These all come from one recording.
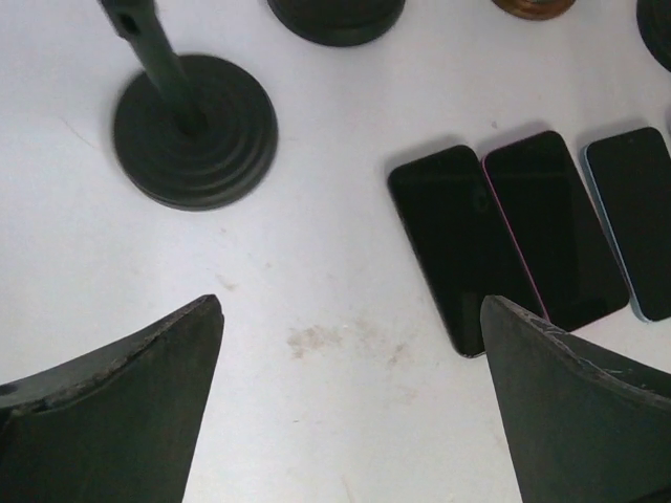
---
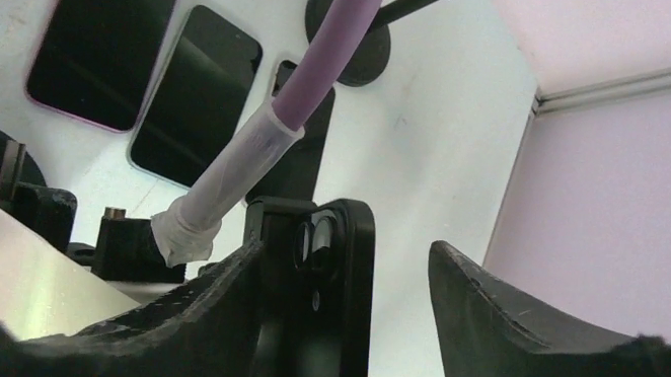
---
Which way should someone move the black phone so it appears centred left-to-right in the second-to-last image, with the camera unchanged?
Left
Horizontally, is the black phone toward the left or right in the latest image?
Left
